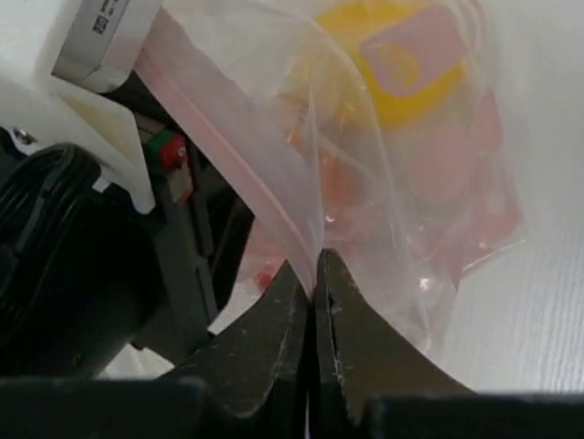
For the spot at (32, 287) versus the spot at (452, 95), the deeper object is the spot at (452, 95).
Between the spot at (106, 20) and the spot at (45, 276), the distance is 6 centimetres.
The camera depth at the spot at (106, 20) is 12 centimetres.
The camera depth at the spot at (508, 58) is 33 centimetres.
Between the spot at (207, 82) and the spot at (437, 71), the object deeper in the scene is the spot at (437, 71).
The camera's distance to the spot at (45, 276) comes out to 15 centimetres.
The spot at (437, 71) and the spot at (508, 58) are 4 centimetres apart.
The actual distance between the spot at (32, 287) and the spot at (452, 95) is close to 24 centimetres.
